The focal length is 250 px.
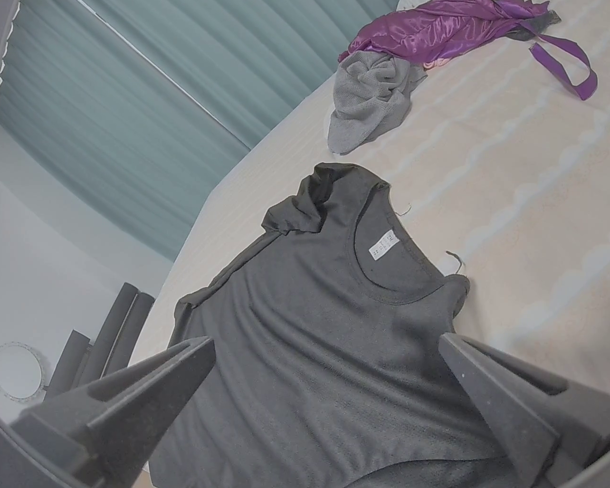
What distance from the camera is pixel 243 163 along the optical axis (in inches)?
51.66

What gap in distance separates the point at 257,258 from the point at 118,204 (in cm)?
239.3

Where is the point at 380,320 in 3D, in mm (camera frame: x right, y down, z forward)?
(62, 65, 196)

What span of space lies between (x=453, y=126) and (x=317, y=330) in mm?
287

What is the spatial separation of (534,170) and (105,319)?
261.9 centimetres

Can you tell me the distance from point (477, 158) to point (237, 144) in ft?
5.728

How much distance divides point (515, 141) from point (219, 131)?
5.913ft

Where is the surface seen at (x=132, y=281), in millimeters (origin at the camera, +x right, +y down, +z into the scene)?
(-1682, 390, 2144)

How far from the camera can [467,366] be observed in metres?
0.068

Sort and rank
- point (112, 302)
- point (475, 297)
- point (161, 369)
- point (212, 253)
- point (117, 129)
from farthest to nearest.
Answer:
point (112, 302)
point (117, 129)
point (212, 253)
point (475, 297)
point (161, 369)

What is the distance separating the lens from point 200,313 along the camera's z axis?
0.505 meters

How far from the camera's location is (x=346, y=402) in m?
0.175

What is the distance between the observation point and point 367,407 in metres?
0.160

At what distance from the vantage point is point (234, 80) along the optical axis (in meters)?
1.366

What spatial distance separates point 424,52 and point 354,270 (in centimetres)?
43.7

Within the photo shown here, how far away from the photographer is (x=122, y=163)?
5.807ft

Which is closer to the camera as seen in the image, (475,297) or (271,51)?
(475,297)

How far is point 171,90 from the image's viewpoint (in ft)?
4.557

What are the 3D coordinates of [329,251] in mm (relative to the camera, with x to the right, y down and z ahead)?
(30, 9, 301)

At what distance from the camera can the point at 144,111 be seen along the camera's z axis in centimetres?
148.2

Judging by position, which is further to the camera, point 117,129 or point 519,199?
point 117,129

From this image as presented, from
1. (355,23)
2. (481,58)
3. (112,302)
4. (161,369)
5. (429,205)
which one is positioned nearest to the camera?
(161,369)

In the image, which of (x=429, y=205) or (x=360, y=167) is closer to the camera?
(x=429, y=205)
